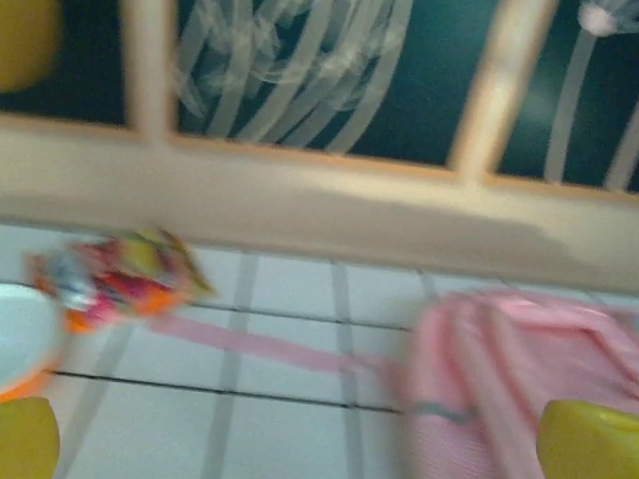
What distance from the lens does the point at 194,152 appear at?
1.711 ft

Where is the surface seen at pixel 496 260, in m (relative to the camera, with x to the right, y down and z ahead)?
(0.213, 0.025, 0.599)

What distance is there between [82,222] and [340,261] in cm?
30.8

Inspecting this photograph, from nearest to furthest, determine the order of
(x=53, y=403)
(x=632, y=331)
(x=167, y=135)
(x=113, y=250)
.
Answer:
(x=53, y=403) < (x=632, y=331) < (x=113, y=250) < (x=167, y=135)

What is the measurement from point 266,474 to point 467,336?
0.18 m

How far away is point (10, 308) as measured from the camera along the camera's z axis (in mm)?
355

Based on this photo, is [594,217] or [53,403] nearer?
[53,403]

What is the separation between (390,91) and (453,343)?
0.27 metres

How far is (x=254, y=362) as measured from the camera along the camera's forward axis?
408 millimetres

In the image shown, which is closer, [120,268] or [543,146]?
[120,268]

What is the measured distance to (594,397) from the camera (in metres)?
0.33

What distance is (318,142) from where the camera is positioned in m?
0.52

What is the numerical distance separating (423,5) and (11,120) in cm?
43.8

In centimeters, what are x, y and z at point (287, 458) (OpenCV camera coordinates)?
(-2.3, 15.4, 33.6)

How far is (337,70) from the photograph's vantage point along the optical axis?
48.7cm

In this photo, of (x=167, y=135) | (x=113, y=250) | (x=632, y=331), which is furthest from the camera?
(x=167, y=135)

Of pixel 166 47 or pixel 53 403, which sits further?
pixel 166 47

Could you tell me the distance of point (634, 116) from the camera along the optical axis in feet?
1.71

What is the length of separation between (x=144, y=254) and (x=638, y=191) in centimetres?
54.1

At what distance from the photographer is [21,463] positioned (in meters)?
0.08

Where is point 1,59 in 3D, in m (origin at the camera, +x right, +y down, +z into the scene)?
(-0.321, -0.182, 0.469)

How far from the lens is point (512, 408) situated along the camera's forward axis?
0.32 meters

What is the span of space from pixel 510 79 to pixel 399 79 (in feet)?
0.36
